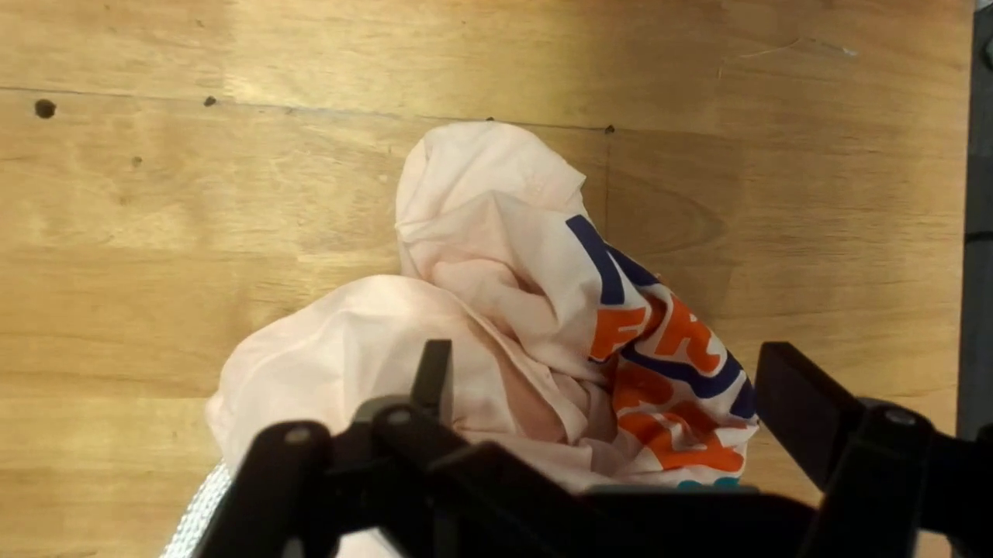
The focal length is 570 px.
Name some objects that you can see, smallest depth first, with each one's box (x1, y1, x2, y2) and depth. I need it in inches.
light pink cloth: [207, 122, 756, 490], 10.2 in
white woven strap: [160, 462, 231, 558], 11.6 in

